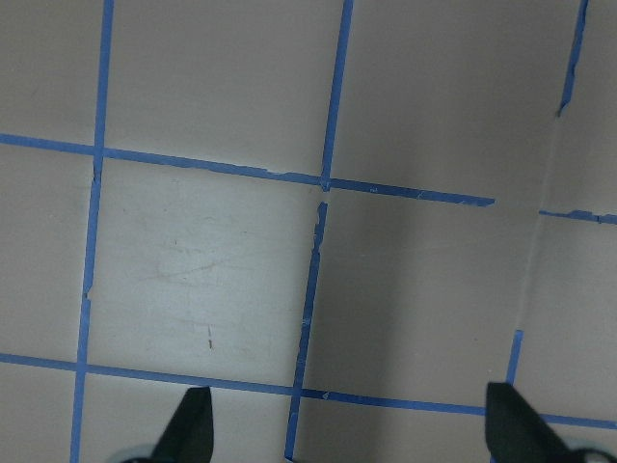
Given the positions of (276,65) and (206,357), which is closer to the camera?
(276,65)

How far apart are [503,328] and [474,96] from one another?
0.258 metres

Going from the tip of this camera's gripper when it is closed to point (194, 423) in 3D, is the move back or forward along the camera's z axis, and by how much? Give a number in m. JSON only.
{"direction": "back", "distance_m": 0.036}

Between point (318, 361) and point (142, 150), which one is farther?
point (318, 361)

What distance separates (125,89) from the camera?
18.15 inches

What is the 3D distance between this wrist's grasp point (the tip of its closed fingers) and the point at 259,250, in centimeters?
33.5

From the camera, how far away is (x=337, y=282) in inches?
19.41

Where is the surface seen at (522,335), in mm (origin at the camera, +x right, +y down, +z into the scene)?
(239, 115, 507)

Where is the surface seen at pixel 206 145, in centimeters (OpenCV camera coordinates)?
(-11.0, -9.3, 47.1)

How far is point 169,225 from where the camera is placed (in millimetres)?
480

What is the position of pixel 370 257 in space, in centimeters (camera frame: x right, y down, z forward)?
(6.5, 2.6, 49.1)

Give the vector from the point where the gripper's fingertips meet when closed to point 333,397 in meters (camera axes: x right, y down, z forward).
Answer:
(0.012, 0.130, 0.349)

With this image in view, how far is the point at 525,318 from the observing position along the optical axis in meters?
0.505

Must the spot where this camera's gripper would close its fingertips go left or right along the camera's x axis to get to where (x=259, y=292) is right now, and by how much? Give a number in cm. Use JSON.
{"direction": "left", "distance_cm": 6.9}

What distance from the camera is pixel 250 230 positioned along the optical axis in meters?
0.483

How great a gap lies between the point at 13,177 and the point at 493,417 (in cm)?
50.8

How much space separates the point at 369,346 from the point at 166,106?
1.115ft

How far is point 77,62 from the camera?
456mm

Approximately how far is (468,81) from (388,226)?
0.173 m

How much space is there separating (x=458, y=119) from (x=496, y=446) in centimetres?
39.9

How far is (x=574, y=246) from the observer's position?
0.496 metres

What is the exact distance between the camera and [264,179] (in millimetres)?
477

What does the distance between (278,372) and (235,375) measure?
1.88 inches

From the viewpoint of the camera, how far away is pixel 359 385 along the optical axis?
50.9 centimetres
